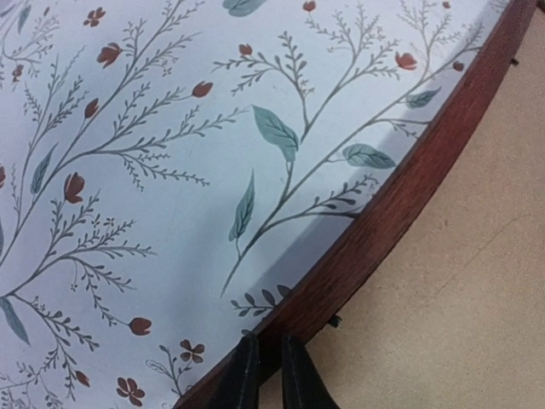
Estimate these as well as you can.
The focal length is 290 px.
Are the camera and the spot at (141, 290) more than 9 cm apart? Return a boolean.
True
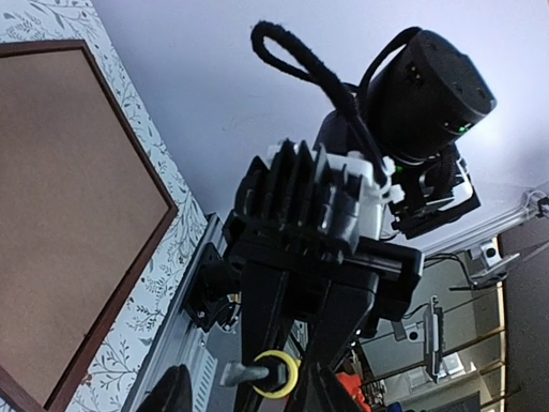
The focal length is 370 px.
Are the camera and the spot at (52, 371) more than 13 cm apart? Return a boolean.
True
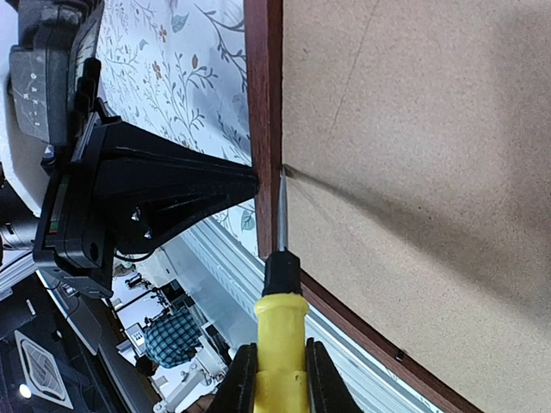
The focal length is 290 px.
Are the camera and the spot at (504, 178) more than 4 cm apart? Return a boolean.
True
